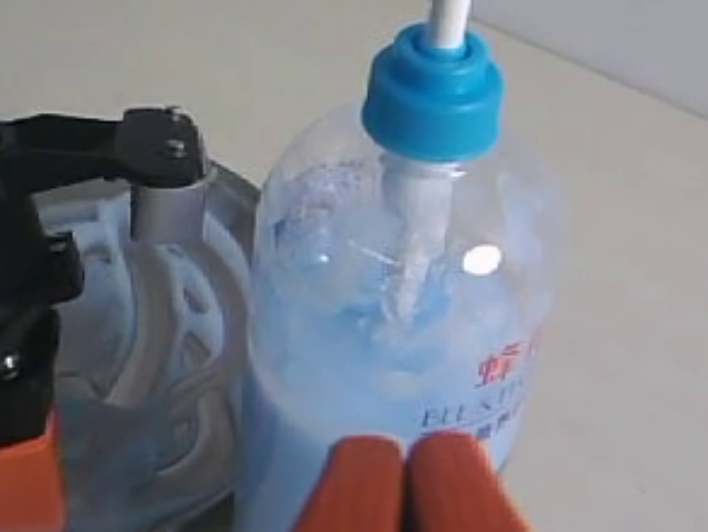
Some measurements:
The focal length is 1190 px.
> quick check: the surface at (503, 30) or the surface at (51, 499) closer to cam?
The surface at (51, 499).
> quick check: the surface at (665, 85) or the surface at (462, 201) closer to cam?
The surface at (462, 201).
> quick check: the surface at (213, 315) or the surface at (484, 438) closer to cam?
The surface at (484, 438).
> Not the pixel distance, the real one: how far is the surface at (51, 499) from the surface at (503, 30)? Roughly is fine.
46 cm.
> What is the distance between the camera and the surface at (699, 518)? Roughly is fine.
47 cm.
